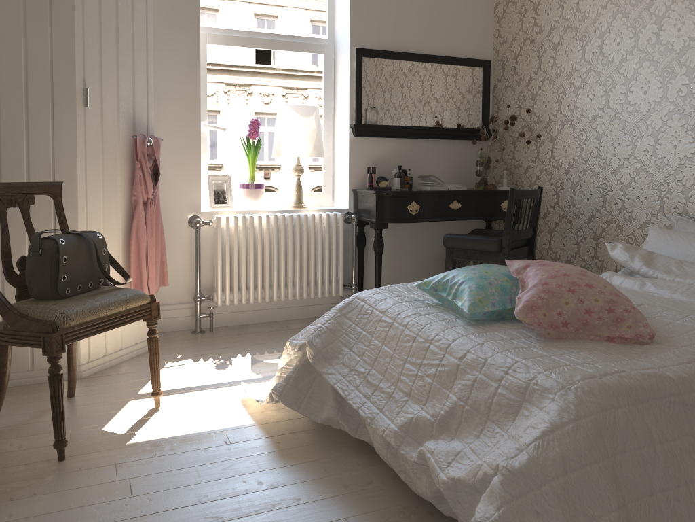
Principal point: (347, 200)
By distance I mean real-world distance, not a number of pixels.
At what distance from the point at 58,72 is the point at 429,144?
2.39 meters

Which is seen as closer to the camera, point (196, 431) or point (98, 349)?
point (196, 431)

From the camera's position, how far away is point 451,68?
4165mm

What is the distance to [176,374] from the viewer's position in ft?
9.06

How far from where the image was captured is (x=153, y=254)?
10.0ft

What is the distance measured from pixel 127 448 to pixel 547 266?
150 cm

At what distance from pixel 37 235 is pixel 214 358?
3.95 feet

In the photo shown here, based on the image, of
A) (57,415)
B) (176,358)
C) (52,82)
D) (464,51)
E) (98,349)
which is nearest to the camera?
(57,415)

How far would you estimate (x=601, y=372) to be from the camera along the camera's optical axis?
1.29m

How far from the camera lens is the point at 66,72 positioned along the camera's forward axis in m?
2.63

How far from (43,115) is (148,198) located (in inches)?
25.1

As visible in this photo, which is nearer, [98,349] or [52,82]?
[52,82]

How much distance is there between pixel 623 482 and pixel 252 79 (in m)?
3.25

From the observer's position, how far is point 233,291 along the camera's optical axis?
138 inches

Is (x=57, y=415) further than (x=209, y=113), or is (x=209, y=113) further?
(x=209, y=113)

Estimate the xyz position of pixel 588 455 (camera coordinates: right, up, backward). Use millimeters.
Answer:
(451, -475, -1119)

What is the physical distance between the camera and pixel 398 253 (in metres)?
4.08

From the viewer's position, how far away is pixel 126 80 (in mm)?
2944

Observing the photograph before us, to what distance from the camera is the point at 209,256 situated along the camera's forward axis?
357 centimetres

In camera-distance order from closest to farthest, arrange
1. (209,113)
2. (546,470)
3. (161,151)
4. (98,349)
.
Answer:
(546,470)
(98,349)
(161,151)
(209,113)

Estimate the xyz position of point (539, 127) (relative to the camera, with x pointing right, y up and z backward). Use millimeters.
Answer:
(1241, 473, -3877)

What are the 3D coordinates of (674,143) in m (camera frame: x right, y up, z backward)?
(1.63, 0.29, -2.99)

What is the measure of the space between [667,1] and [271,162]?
243 cm
